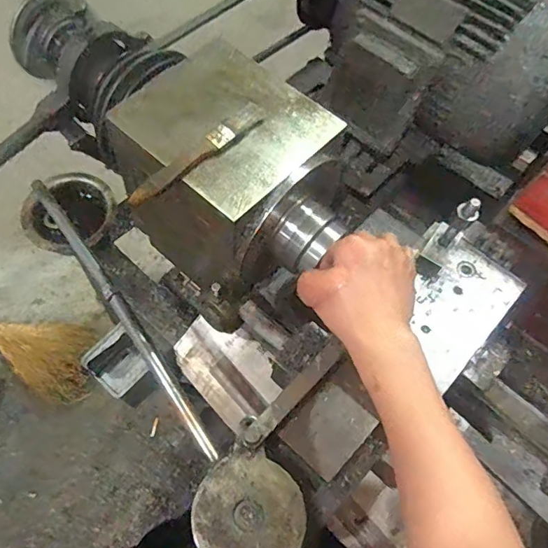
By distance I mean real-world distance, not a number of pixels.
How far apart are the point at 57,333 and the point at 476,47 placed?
1.249 meters

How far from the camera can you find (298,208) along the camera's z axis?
1.516ft

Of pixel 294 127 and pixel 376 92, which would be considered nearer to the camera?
pixel 294 127

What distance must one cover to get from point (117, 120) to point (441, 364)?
1.259 ft

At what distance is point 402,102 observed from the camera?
2.001 ft

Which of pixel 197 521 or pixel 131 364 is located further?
pixel 131 364

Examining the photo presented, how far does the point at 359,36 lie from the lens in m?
0.591

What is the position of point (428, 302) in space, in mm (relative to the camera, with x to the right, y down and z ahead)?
(156, 30, 496)

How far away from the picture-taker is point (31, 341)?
1318mm

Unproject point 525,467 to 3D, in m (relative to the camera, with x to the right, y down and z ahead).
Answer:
(0.271, 0.211, 0.527)

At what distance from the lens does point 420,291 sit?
0.501 metres

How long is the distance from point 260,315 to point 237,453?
0.169 m

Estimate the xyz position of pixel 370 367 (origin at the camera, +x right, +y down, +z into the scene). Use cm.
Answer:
(7.1, 7.0, 35.5)

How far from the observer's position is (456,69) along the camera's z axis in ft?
1.985

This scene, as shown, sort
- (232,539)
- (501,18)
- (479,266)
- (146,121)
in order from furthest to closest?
(501,18) > (479,266) > (146,121) > (232,539)

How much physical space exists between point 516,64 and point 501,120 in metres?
0.060

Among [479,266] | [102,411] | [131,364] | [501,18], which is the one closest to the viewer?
[479,266]

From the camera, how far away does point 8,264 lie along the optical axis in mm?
1494

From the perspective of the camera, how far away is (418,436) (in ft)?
1.073

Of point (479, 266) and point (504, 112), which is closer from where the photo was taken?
point (479, 266)

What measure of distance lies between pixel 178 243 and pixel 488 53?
0.453 meters

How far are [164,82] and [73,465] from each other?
1.126 m

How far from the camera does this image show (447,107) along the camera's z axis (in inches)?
24.50
